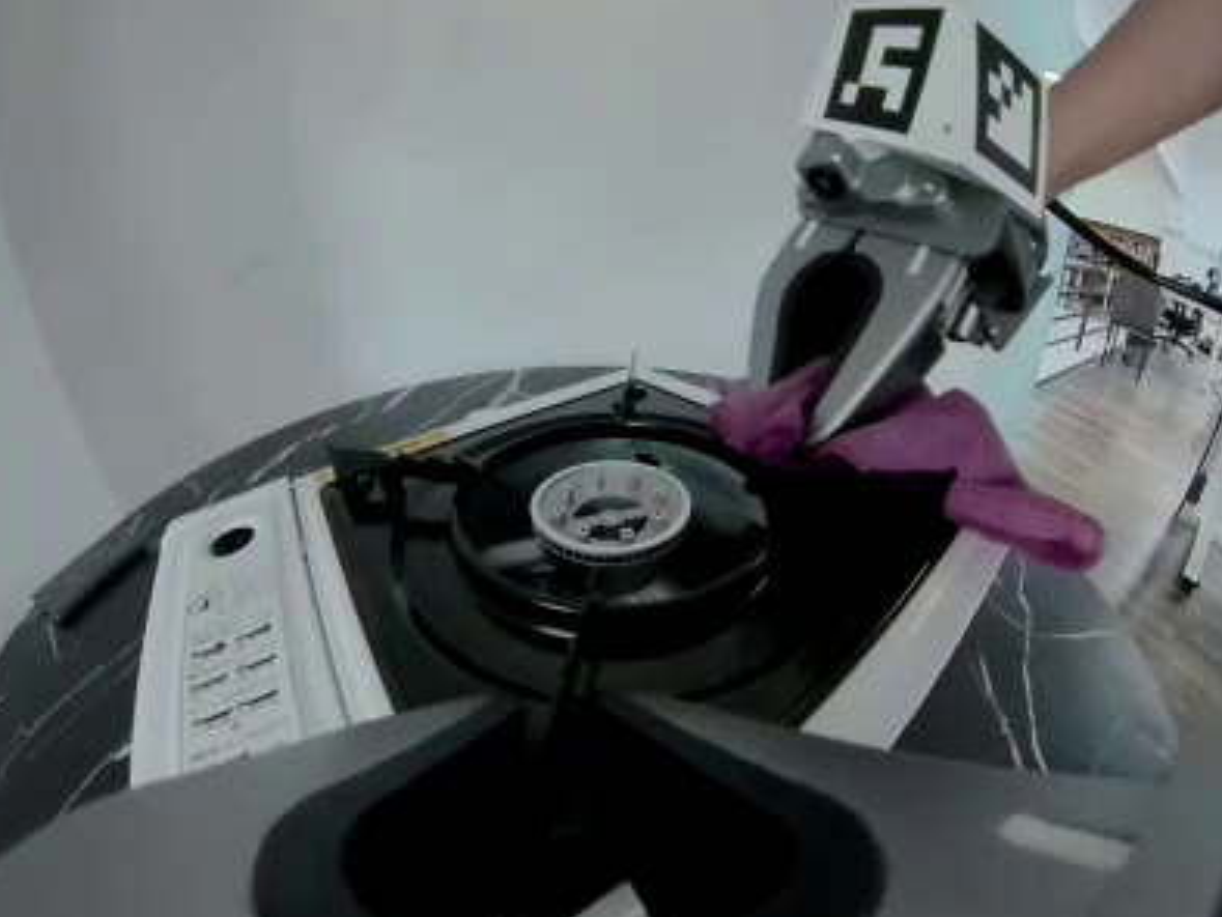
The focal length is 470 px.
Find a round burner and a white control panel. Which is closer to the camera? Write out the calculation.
Round burner: at (607, 511), depth: about 20.6 cm
White control panel: at (234, 638), depth: about 14.0 cm
Compare the depths: 14.0 < 20.6
Closer: white control panel
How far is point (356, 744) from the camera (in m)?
0.07
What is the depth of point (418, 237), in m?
0.71
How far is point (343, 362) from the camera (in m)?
0.76
